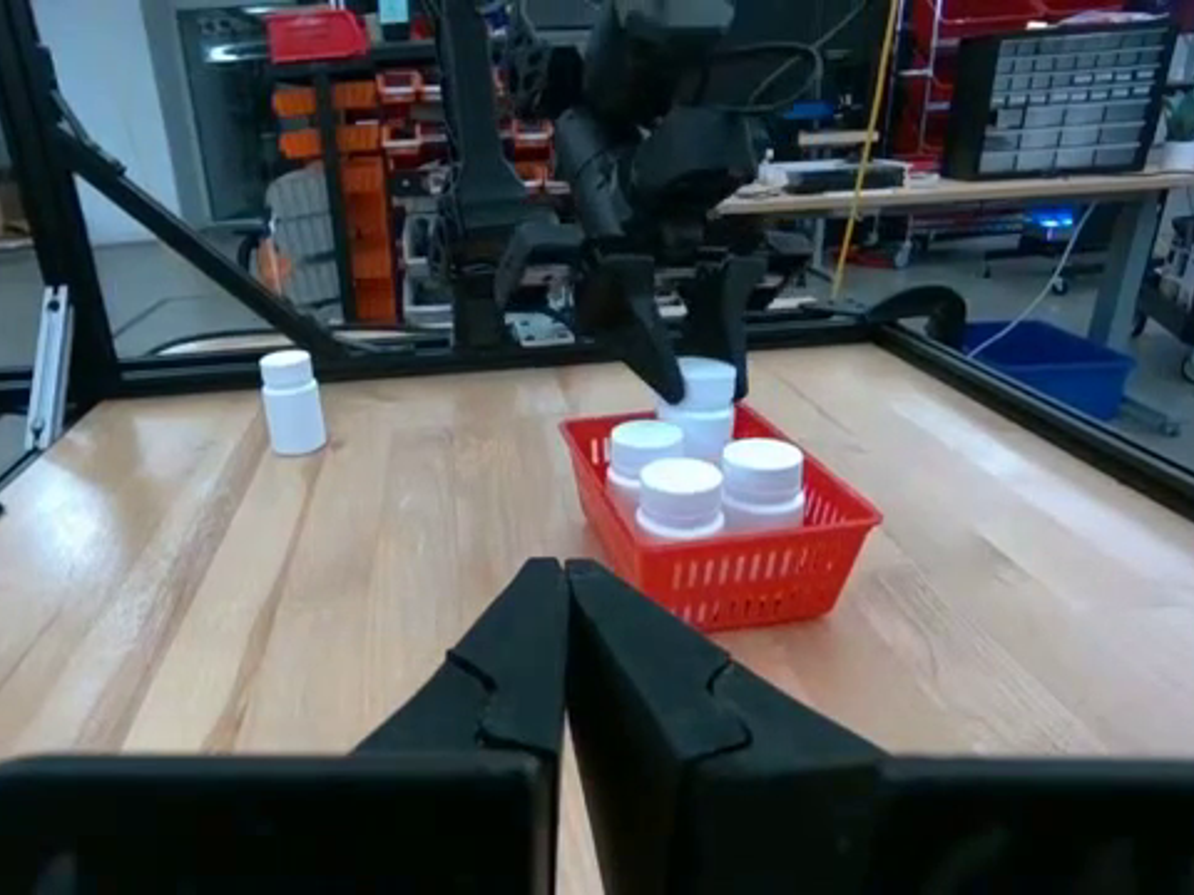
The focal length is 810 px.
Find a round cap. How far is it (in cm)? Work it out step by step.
Position in the image: (650, 438)
Edges: (610, 449), (680, 449)
Size in pixels = 680 − 610 = 70 px
Actual size ≈ 3.4 cm
Distance = focal length × actual size ÷ size in pixels = 810 × 3.4 ÷ 70 = 39.3 cm
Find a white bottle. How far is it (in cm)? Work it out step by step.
Position in the image: (294, 421)
Edges: (283, 350), (300, 453)
Size in pixels = √((300 − 283)² + (453 − 350)²) = 104 px
Actual size ≈ 7.7 cm
Distance = focal length × actual size ÷ size in pixels = 810 × 7.7 ÷ 104 = 60.0 cm
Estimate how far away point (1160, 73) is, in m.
2.043
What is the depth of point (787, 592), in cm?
35.7
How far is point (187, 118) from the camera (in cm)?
480.6
